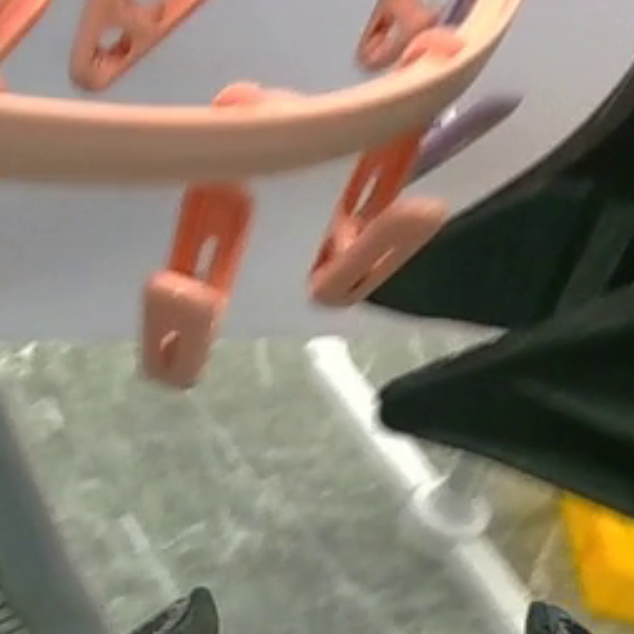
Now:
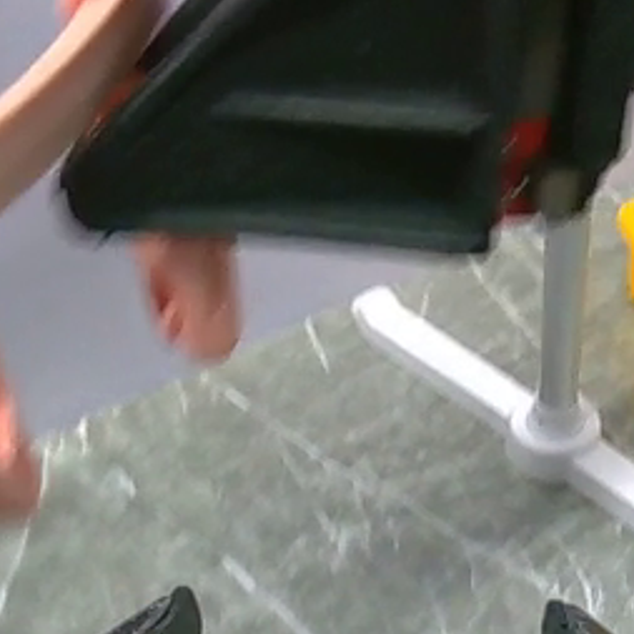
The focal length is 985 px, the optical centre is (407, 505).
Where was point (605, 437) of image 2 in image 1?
[486, 536]
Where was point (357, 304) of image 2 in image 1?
[312, 344]
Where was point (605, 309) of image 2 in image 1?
hidden
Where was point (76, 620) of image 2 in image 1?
out of view
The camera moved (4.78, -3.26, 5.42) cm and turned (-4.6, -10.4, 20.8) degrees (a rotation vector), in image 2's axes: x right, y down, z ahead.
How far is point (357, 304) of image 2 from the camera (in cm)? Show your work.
In image 1: (312, 344)
Lens distortion: small
Corrected for the turn = (312, 344) rotated by (4.6, 10.4, -20.8) degrees = (421, 277)
Disparity in x = 421 - 357 = 64 px
Pixels from centre = 421 - 407 = 14 px
Depth = (focal length × move right - pixels from centre × move ahead) / disparity = (985 × 4.78 - 14 × 5.42) / 64 = (4708.3 - 75.88) / 64 = 4632.42 / 64 = 72.4 cm
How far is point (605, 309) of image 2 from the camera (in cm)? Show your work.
In image 1: hidden, so can't triangulate
Depth by eye ≈ 73.4 cm
